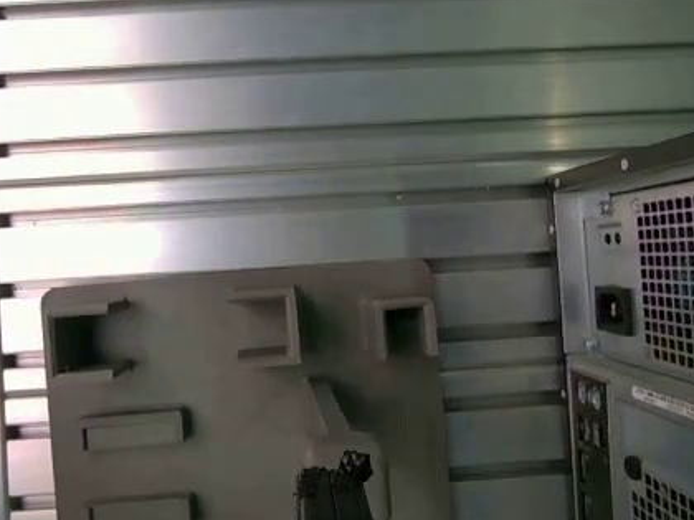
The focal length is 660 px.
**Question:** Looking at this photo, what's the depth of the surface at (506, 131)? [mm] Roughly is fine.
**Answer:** 385 mm

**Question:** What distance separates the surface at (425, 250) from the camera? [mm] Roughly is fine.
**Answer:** 379 mm

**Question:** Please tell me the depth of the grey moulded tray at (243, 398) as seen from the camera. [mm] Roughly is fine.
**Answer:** 361 mm

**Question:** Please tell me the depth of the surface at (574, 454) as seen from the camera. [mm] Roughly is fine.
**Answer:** 375 mm

